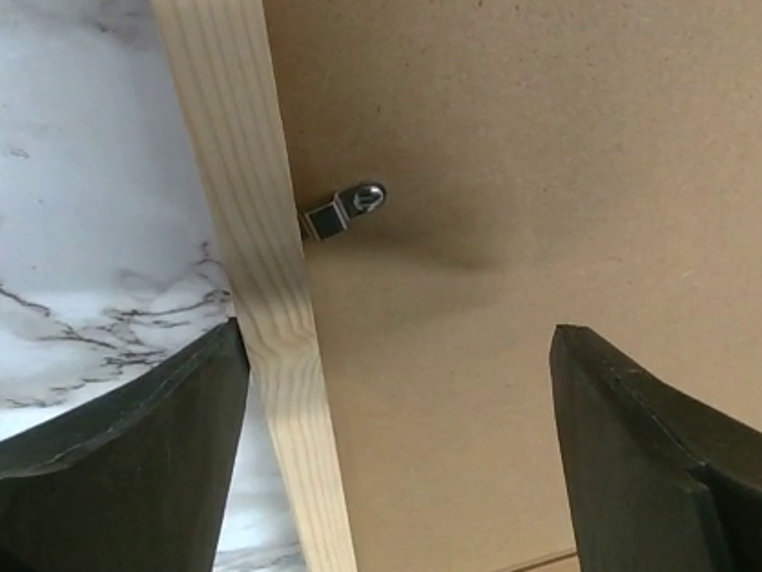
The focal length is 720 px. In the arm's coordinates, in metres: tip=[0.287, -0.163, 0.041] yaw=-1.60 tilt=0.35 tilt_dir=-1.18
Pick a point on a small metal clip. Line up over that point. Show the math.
Small metal clip: pixel (323, 221)
Where the gripper would land: (387, 285)
Gap right in the image: about -0.013 m
Gap up in the image: about 0.022 m
Image right, in the arm's axes = (cos(yaw), sin(yaw)) = (cos(-1.60), sin(-1.60)) = (-0.029, -1.000)
Image up, in the arm's axes = (-sin(yaw), cos(yaw)) = (1.000, -0.029)
Move = gap right * image right + gap up * image up = -0.013 * (-0.029, -1.000) + 0.022 * (1.000, -0.029) = (0.022, 0.012) m
Goal = tip + move = (0.287, -0.163) + (0.022, 0.012) = (0.309, -0.151) m
Distance to move = sqrt(0.022^2 + 0.012^2) = 0.025 m
Lined up already (within 0.02 m)? 0.025 >= 0.02, so no
